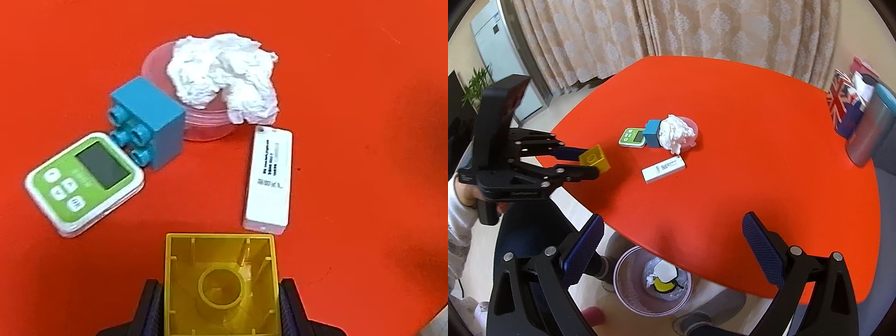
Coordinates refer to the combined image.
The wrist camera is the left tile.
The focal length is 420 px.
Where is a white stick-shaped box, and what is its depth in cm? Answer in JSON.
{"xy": [270, 180], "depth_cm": 19.7}
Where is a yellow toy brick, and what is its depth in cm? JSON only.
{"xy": [220, 289], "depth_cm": 11.8}
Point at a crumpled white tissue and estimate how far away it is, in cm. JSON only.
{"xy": [224, 76], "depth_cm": 18.0}
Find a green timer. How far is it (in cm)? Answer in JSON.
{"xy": [84, 185], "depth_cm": 18.3}
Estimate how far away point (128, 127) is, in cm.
18.9
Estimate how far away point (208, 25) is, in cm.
27.1
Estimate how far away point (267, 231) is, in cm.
19.0
